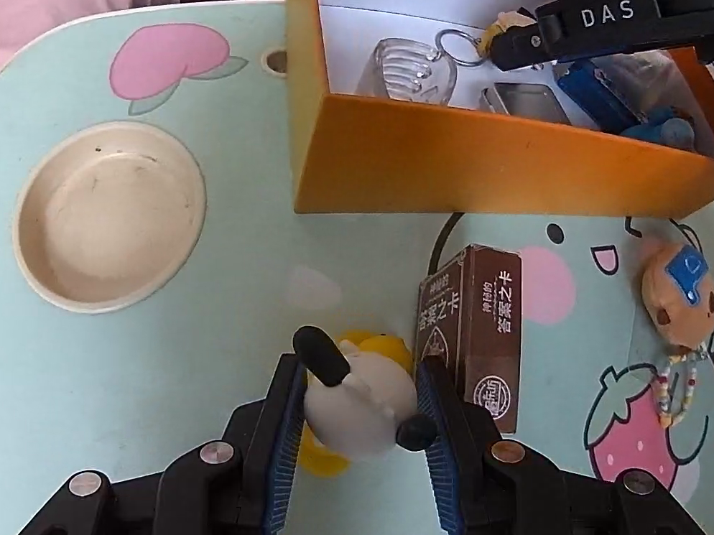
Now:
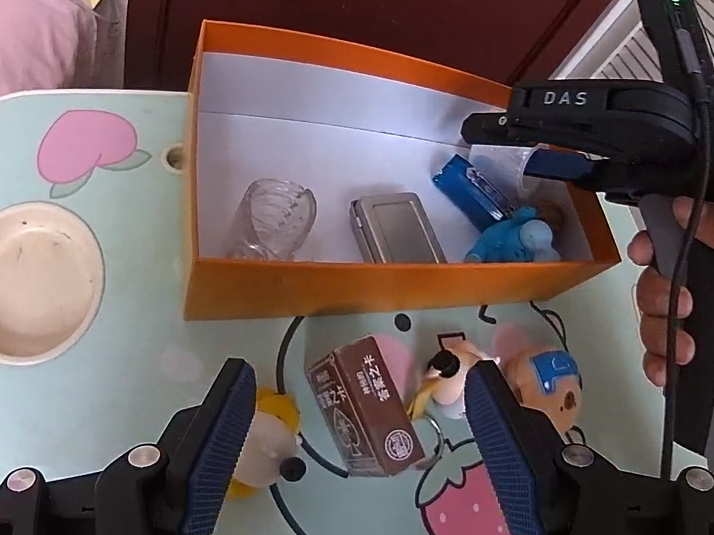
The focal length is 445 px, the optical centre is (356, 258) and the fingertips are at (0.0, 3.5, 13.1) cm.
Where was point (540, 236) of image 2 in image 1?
[683, 133]
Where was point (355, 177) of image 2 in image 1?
[480, 67]
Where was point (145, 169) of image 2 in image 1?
[243, 75]
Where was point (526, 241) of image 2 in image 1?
[668, 139]
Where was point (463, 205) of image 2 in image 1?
[592, 109]
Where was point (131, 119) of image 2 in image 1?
[219, 28]
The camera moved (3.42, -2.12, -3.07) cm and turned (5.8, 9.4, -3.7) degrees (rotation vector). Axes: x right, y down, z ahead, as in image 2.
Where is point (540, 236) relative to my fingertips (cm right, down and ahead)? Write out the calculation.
Same point in image 1: (683, 133)
Lens distortion: too large to triangulate
Depth ≈ 22.6 cm
Right of the camera ≈ 9.9 cm
Down from the camera ≈ -1.2 cm
From the fingertips = (right, down, depth) − fingertips = (9.9, -1.2, 22.6) − (0.0, 3.5, 13.1) = (9.9, -4.7, 9.5) cm
If I closed now, would that point be between the fingertips? no
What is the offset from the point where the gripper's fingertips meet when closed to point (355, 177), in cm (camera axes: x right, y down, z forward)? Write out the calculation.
Same point in image 1: (480, 67)
Lens distortion: too large to triangulate
Depth ≈ 26.1 cm
Right of the camera = (x − centre x) × depth / focal length = (355 − 356) × 26.1 / 445 = -0.1 cm
Down from the camera = (y − centre y) × depth / focal length = (177 − 258) × 26.1 / 445 = -4.8 cm
From the fingertips = (right, down, depth) − fingertips = (-0.1, -4.8, 26.1) − (0.0, 3.5, 13.1) = (-0.1, -8.3, 13.0) cm
If I closed now, would that point be between the fingertips? no
